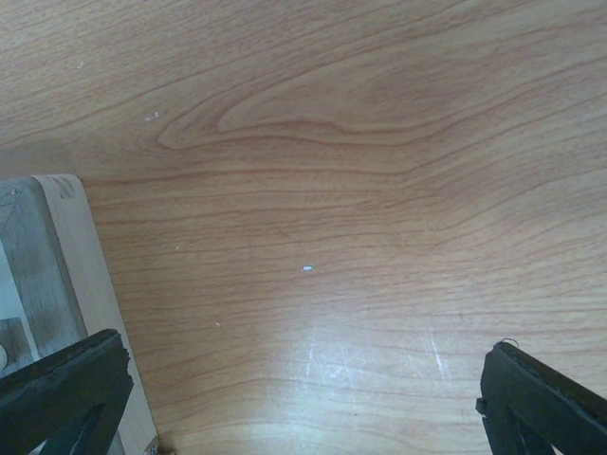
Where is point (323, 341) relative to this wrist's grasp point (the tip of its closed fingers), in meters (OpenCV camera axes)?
(0.007, 0.015, 0.063)

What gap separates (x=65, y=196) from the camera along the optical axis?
0.151 meters

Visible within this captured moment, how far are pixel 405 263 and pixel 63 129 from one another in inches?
6.14

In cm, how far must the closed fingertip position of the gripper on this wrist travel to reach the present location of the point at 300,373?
7.4

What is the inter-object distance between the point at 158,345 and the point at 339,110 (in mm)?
131

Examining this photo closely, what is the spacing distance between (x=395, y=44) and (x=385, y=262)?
0.082m

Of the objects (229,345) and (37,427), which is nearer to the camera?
(37,427)

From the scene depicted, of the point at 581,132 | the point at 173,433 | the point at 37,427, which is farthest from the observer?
the point at 173,433

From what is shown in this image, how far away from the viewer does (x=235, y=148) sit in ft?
0.490

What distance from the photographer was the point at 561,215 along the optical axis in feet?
0.443

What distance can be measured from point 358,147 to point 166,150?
0.079 m

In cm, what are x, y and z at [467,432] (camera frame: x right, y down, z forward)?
(6.9, 8.7, 15.6)

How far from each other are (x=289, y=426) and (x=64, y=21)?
0.652ft

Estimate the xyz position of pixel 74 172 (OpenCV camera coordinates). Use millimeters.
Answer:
(-101, -24, 162)

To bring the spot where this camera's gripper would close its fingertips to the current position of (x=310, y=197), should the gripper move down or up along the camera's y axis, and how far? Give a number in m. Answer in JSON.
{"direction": "up", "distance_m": 0.045}

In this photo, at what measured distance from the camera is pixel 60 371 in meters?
0.069

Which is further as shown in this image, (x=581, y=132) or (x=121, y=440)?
(x=121, y=440)

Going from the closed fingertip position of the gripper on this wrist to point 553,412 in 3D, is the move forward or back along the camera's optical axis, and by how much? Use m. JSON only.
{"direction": "back", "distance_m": 0.028}

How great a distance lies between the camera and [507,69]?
0.129 m

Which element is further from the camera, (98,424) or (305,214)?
(305,214)

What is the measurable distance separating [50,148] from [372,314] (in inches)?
6.18

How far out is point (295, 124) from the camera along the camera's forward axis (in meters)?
0.144

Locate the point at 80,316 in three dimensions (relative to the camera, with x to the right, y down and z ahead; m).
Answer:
(-0.090, 0.036, 0.148)

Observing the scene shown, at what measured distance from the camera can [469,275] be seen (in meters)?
0.144

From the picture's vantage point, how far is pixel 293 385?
16.4 cm

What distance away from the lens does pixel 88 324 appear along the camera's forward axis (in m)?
0.151

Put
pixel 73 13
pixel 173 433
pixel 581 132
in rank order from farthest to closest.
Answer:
1. pixel 173 433
2. pixel 73 13
3. pixel 581 132
